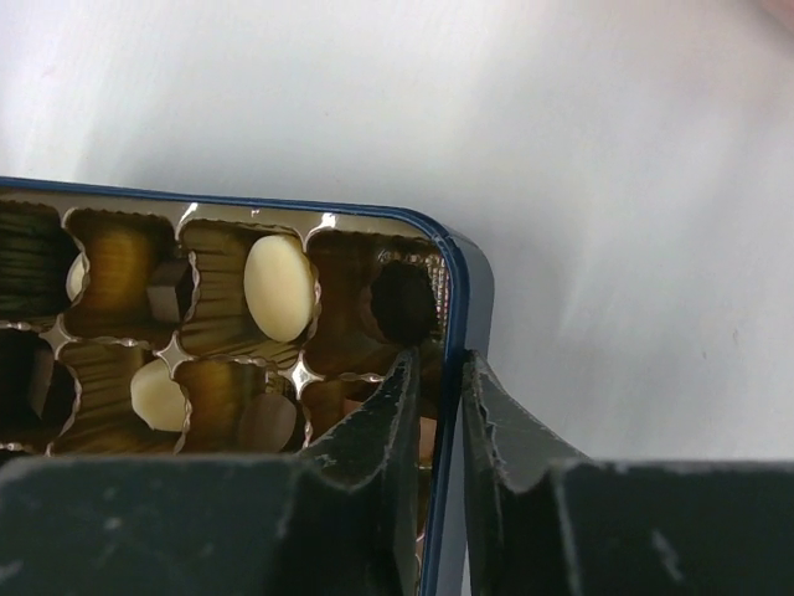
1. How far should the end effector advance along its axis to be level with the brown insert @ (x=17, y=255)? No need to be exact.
Roughly 4 centimetres ahead of the tips.
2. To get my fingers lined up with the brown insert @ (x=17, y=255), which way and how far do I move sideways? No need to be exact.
Roughly 14 centimetres left for the brown insert @ (x=17, y=255).
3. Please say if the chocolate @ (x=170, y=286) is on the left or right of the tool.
The answer is left.
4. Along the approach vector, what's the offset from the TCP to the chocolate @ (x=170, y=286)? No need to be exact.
3 centimetres along the approach axis.
